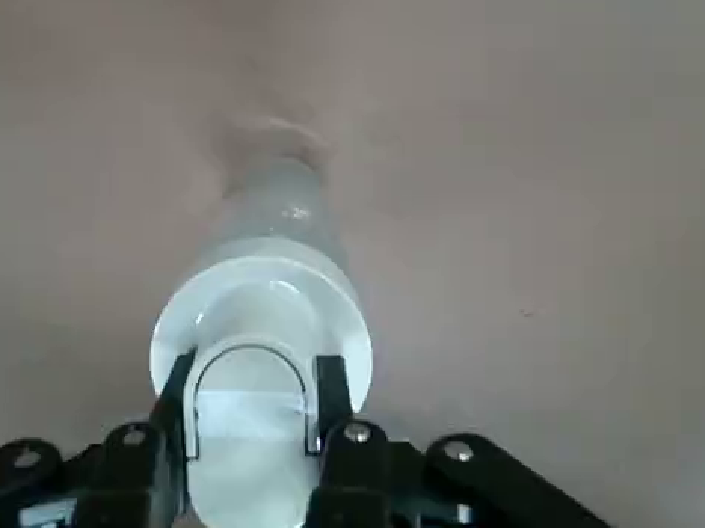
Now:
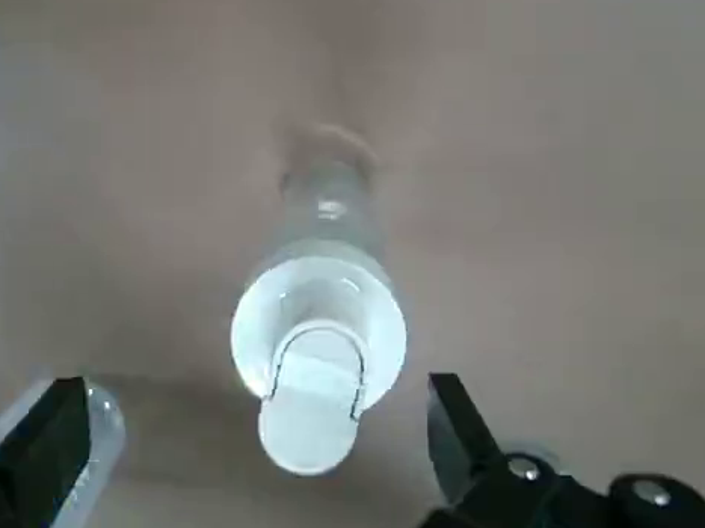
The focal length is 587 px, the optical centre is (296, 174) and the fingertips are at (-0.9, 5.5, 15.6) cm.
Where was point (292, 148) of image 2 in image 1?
[228, 154]
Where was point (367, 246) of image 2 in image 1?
[306, 237]
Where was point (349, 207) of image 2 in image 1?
[297, 205]
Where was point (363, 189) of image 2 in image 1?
[312, 180]
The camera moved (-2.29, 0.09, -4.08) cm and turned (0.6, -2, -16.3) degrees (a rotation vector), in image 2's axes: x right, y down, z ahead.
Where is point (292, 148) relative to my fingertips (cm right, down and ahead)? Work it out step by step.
Same point in image 1: (228, 154)
Lens distortion: small
With the camera's turn undone = (228, 154) rotated by (-0.6, 2, 16.3) degrees = (256, 145)
Parallax in x = 256 - 292 = -36 px
Pixels from centre = 256 - 296 = -40 px
Depth = (focal length * move right - pixels from centre * move ahead) / parallax = (587 * (-2.29) - (-40) * (-4.08)) / (-36) = (-1344.23 - 163.2) / (-36) = -1507.43 / (-36) = 41.9 cm
Right of the camera = (x - centre x) * depth / focal length = (292 - 296) * 41.9 / 587 = -0.3 cm
Down from the camera = (y - centre y) * depth / focal length = (148 - 174) * 41.9 / 587 = -1.9 cm
Offset = (right, down, depth) - fingertips = (-0.3, -1.9, 41.9) - (-0.9, 5.5, 15.6) = (0.6, -7.4, 26.3) cm
Between the fingers? no
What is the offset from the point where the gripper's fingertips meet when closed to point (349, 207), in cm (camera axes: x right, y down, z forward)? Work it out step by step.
Same point in image 1: (297, 205)
Lens distortion: small
With the camera's turn undone = (297, 205) rotated by (-0.6, 2, 16.3) degrees = (308, 213)
Parallax in x = 308 - 349 = -41 px
Pixels from centre = 308 - 296 = 12 px
Depth = (focal length * move right - pixels from centre * move ahead) / parallax = (587 * (-2.29) - 12 * (-4.08)) / (-41) = (-1344.23 - (-48.96)) / (-41) = -1295.27 / (-41) = 31.6 cm
Right of the camera = (x - centre x) * depth / focal length = (349 - 296) * 31.6 / 587 = 2.9 cm
Down from the camera = (y - centre y) * depth / focal length = (207 - 174) * 31.6 / 587 = 1.8 cm
Offset = (right, down, depth) - fingertips = (2.9, 1.8, 31.6) - (-0.9, 5.5, 15.6) = (3.8, -3.7, 16.0) cm
Between the fingers? no
